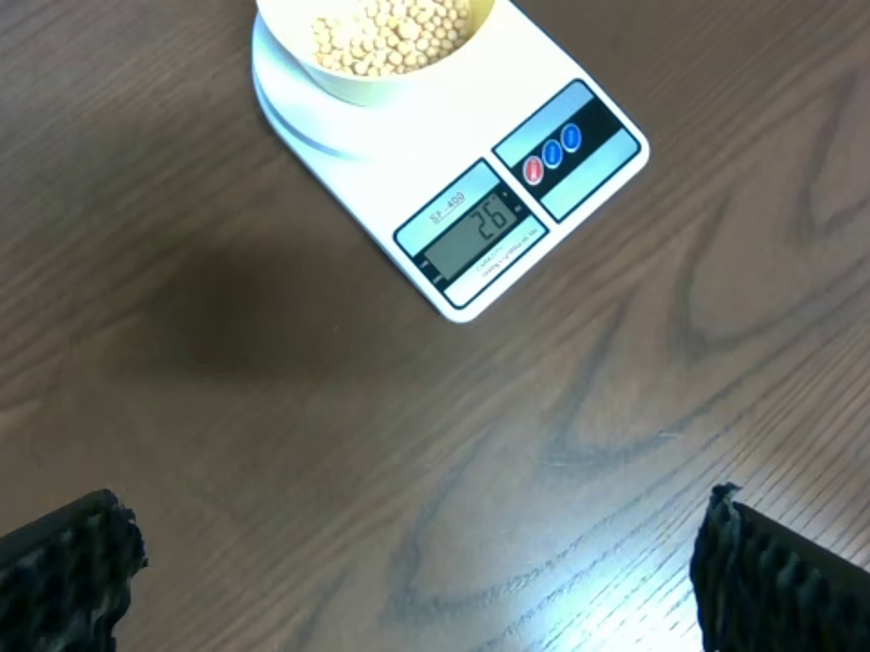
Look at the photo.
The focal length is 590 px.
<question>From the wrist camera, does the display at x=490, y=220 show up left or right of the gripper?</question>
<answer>right</answer>
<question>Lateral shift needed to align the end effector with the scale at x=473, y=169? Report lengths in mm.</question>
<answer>right: 30 mm</answer>
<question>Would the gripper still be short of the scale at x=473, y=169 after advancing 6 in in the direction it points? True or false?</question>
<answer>true</answer>
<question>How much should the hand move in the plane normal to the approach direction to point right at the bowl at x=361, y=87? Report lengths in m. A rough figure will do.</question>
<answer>left: 0.03 m; up: 0.05 m</answer>
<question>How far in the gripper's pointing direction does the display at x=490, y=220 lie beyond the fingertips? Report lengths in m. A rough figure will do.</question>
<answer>0.24 m</answer>
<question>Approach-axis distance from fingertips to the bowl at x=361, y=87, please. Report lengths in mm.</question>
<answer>230 mm</answer>
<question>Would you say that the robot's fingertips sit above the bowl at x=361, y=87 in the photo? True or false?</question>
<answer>false</answer>
